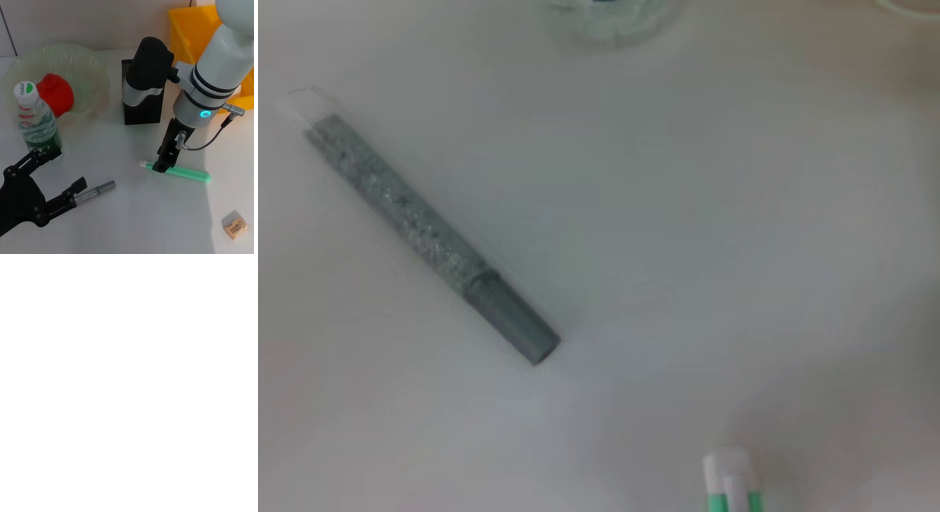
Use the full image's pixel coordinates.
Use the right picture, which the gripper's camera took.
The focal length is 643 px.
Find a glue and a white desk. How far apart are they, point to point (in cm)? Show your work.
Glue: at (418, 242), depth: about 21.1 cm
White desk: at (705, 192), depth: about 22.1 cm
Difference across the image: about 9.7 cm
Depth difference = 22.1 - 21.1 = 1.0 cm
Straight-line distance = sqrt(difference across the image^2 + depth difference^2) = sqrt(9.7^2 + 1.0^2) = 9.8 cm
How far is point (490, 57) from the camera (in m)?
0.236
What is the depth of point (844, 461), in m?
0.199
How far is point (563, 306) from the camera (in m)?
0.213
